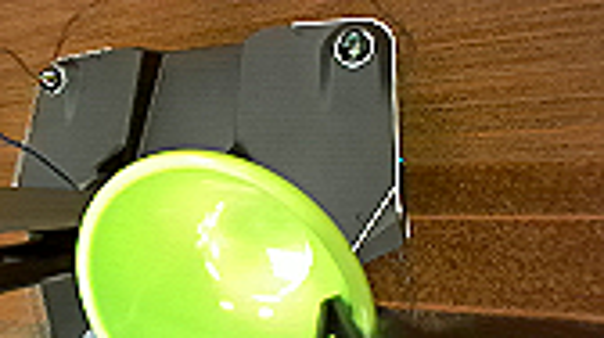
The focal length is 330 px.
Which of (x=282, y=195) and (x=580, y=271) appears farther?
(x=580, y=271)

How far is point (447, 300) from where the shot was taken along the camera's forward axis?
0.642 metres

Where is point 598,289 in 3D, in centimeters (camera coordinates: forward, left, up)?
(58.5, -53.7, -21.8)

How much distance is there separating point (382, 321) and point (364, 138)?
33.2 centimetres

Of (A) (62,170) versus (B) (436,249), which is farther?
(B) (436,249)

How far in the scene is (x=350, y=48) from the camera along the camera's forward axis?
1.473ft

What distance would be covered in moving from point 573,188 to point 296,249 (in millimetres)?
688

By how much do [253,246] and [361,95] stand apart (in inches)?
12.95

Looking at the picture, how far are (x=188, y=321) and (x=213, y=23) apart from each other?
0.843 m

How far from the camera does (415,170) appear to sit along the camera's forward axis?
67.7cm

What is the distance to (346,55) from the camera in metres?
0.449

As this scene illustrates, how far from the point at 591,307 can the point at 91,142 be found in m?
0.922

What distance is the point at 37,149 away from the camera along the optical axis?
0.568 meters

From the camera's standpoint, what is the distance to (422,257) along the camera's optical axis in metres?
0.660

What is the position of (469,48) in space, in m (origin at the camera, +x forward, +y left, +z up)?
(0.675, -0.349, 0.251)

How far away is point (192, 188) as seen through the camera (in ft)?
0.487

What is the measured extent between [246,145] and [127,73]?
0.265m

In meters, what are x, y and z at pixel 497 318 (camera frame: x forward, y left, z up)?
(0.619, -0.376, -0.286)

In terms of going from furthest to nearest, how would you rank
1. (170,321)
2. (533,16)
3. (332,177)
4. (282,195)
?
(533,16), (332,177), (170,321), (282,195)

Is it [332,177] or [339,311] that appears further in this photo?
[332,177]

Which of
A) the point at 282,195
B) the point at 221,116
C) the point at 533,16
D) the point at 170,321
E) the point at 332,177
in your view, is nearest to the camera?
the point at 282,195

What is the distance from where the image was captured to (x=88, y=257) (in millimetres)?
128

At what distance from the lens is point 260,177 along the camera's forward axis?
0.378 ft
